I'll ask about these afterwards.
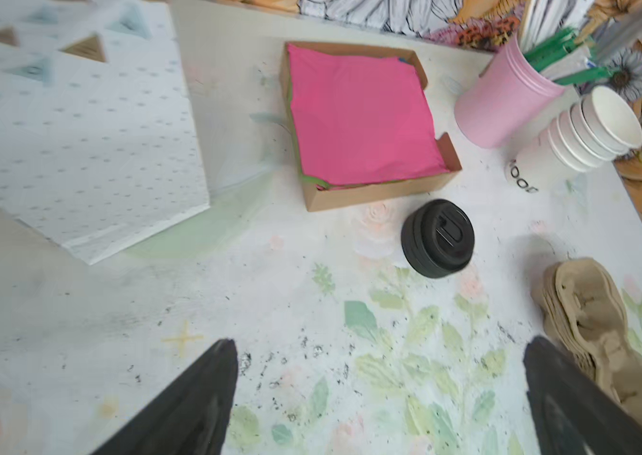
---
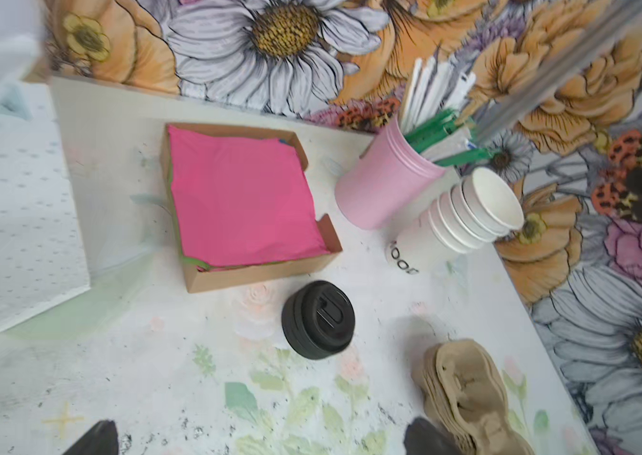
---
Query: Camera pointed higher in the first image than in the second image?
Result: no
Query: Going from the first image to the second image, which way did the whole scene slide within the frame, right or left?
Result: left
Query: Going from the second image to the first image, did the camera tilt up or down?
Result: down
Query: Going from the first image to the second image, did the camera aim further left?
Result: no
